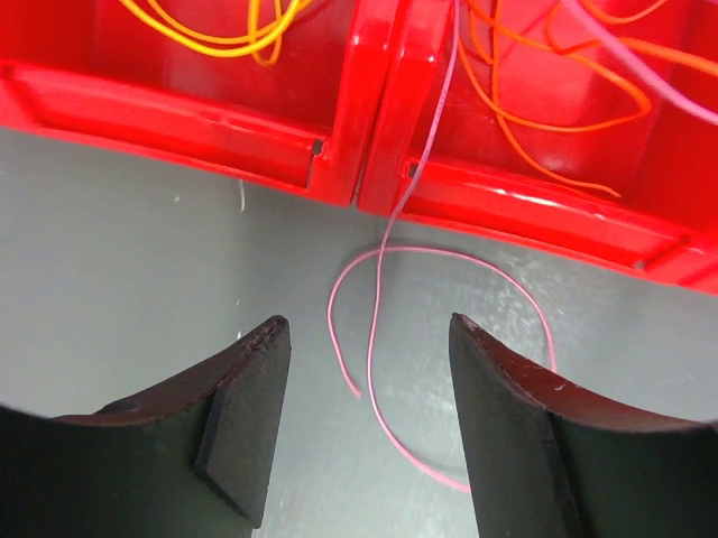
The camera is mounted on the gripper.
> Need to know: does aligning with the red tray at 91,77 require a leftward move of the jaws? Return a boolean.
True
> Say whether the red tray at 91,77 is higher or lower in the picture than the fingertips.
Higher
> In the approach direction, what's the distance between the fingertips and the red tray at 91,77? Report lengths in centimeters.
4.3 cm
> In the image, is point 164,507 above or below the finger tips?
Below
